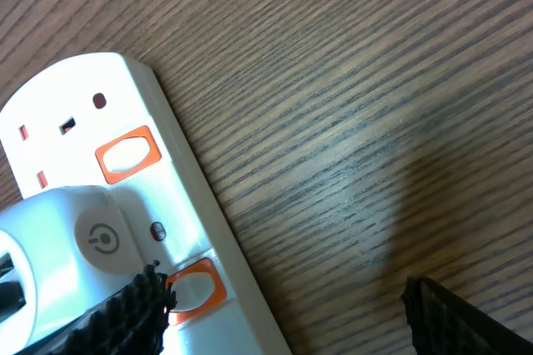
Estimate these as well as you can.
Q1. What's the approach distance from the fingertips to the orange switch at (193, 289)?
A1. 0.4 inches.

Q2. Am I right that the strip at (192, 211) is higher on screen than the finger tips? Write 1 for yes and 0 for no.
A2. 1.

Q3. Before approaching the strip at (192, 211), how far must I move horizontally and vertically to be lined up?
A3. 1.4 inches to the left, 0.5 inches up.

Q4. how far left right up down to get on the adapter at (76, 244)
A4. 2.2 inches to the left, 0.8 inches up.

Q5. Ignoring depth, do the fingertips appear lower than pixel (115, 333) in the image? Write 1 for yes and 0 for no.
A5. 0.

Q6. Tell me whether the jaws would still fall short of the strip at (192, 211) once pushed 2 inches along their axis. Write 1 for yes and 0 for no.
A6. 0

